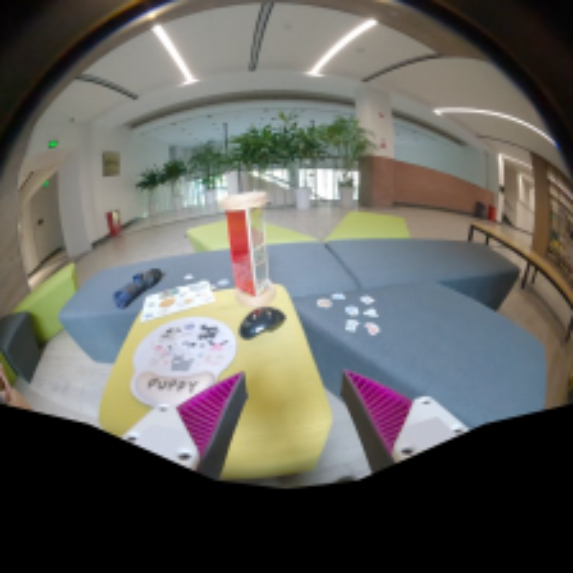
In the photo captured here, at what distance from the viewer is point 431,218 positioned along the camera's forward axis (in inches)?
141.03

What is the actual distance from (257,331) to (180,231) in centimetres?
340.7

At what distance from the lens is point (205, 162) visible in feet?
16.67

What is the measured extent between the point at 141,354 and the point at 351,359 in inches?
18.04

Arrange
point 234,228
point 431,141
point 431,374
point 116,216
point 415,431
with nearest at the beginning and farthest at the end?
point 415,431
point 431,374
point 234,228
point 116,216
point 431,141

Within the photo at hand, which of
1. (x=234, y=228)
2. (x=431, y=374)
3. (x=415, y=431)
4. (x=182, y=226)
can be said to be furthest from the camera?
(x=182, y=226)

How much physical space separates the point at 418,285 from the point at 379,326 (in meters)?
0.30

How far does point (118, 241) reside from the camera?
3335 millimetres

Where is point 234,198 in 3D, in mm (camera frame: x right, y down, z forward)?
(-105, -175, 415)

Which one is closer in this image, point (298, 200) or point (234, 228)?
point (234, 228)

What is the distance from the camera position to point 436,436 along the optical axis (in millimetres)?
59

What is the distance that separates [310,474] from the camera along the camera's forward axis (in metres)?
0.43

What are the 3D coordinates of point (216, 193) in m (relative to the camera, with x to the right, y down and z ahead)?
(-1.885, -2.479, 5.408)

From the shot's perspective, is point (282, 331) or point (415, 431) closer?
point (415, 431)

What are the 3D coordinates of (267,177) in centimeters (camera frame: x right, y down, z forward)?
(-42.5, -235.6, 446.6)

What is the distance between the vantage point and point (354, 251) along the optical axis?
3.145 feet

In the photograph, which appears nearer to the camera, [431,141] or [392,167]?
[392,167]

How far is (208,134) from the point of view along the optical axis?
5.27 metres

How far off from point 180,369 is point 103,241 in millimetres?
5245

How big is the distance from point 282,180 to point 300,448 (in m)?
5.02

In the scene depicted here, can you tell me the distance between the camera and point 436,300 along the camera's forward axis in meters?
0.58

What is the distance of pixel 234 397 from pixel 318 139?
4.55m

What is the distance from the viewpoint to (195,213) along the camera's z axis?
4533 mm
